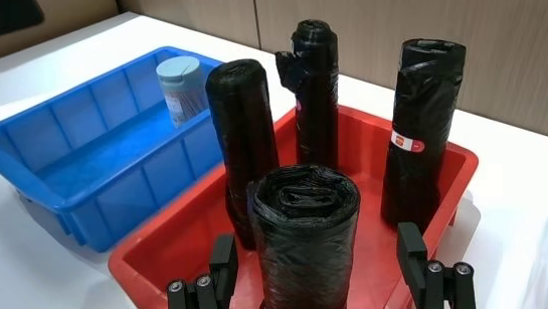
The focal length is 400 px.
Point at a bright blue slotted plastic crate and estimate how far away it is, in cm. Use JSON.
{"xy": [82, 141], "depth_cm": 46.4}
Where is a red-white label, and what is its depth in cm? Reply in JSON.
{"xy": [409, 141], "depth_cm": 30.4}
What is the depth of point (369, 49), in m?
0.545
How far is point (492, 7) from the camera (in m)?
0.423
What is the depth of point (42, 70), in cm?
64.3
